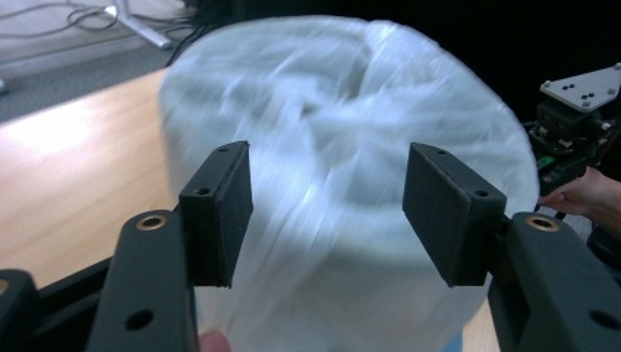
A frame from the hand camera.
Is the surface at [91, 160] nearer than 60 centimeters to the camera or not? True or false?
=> true
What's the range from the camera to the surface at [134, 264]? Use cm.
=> 6 centimeters
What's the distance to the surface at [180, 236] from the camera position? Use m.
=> 0.07 meters
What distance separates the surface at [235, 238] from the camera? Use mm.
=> 90 millimeters
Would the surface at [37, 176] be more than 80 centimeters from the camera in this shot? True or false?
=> false
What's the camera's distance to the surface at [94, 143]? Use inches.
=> 15 inches
